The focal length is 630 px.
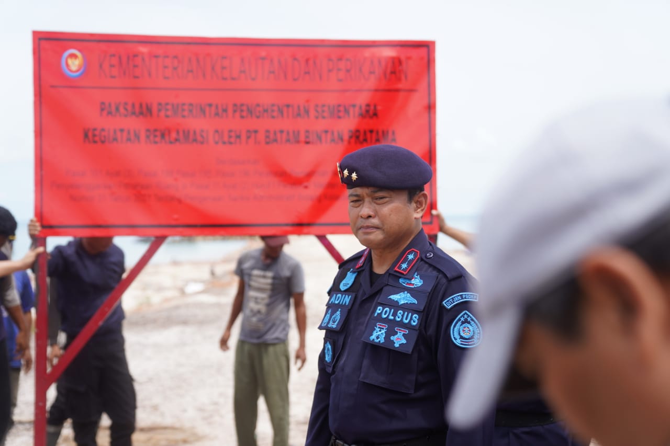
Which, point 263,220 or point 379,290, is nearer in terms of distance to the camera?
point 379,290

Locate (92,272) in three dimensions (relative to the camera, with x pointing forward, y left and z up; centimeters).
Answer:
(419, 162, -33)

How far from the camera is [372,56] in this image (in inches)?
139

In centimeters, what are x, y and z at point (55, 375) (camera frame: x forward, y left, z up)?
(356, 159, -87)

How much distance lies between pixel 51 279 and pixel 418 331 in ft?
10.2

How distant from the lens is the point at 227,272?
1977cm

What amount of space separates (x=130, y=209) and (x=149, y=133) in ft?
1.42

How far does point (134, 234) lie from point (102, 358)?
1.30m

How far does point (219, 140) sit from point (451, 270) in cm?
180

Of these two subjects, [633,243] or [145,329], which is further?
[145,329]

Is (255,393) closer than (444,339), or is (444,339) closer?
(444,339)

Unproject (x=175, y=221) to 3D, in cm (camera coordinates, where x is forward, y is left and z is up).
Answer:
(348, 89, 1)

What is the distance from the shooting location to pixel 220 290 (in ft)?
49.4

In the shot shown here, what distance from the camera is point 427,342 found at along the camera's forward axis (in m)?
2.06

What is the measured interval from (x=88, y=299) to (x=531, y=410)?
9.92ft

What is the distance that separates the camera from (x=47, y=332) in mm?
3523

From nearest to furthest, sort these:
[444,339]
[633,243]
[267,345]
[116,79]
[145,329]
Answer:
1. [633,243]
2. [444,339]
3. [116,79]
4. [267,345]
5. [145,329]

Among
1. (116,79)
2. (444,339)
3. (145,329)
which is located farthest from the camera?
(145,329)

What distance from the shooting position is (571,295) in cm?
52

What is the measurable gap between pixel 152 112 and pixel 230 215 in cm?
71

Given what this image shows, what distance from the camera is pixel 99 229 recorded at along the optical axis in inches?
135

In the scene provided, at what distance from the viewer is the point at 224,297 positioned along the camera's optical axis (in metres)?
13.7

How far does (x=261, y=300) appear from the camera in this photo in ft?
15.3
